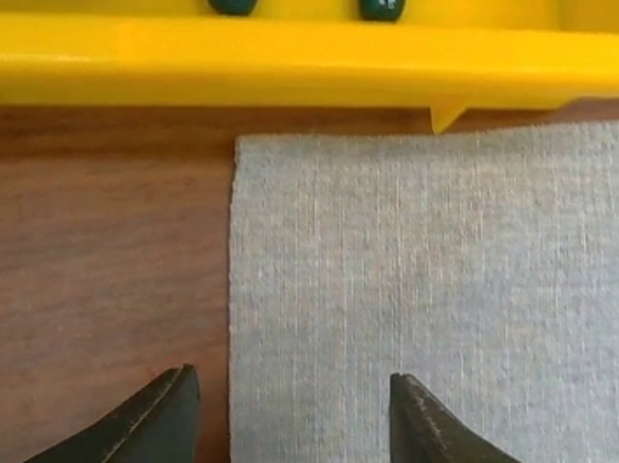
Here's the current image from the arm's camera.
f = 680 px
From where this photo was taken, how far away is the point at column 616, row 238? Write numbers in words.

twenty-two centimetres

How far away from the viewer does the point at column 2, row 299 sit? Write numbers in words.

nineteen centimetres

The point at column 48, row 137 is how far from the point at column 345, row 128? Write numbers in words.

nine centimetres

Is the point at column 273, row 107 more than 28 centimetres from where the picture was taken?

no

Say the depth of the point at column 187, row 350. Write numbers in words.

nineteen centimetres

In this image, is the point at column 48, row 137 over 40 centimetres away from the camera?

no

